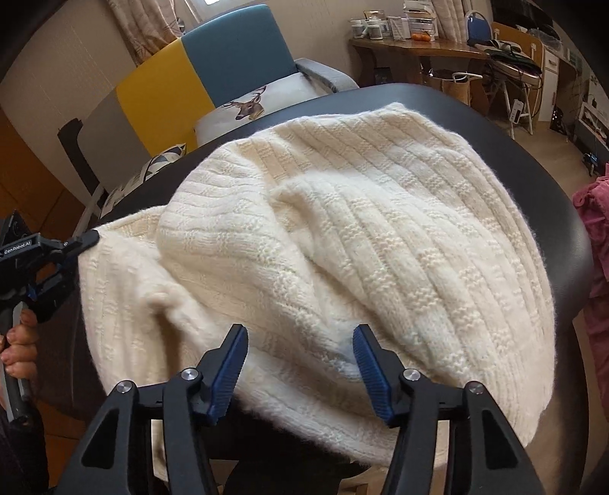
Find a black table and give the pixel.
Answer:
(552, 213)

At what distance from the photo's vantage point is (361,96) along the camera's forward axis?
15.02 inches

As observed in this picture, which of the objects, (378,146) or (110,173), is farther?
(110,173)

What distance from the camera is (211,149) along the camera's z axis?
435mm

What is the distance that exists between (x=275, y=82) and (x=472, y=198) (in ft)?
2.865

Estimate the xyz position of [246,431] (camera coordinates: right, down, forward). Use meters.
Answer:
(-0.046, 0.141, 0.153)

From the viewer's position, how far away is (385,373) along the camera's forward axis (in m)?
0.078

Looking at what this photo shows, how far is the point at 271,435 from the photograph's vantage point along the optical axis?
14.8 centimetres

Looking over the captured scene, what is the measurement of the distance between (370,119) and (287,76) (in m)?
0.821

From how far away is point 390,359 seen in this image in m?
0.086

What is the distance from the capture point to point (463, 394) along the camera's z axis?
0.199 feet

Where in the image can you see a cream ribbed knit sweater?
[343, 236]

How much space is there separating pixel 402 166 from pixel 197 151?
462mm

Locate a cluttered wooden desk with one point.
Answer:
(419, 46)

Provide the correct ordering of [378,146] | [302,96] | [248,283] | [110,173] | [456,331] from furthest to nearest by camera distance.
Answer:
[110,173], [302,96], [378,146], [248,283], [456,331]

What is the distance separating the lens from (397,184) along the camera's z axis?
0.607 ft

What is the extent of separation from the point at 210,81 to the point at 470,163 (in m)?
0.994

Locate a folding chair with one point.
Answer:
[514, 76]

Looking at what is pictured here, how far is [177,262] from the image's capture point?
174 millimetres

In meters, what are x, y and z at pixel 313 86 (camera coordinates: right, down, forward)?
(0.042, -0.617, 0.646)

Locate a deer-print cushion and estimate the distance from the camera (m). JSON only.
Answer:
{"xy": [247, 105], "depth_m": 0.668}

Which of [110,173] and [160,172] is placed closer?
[160,172]
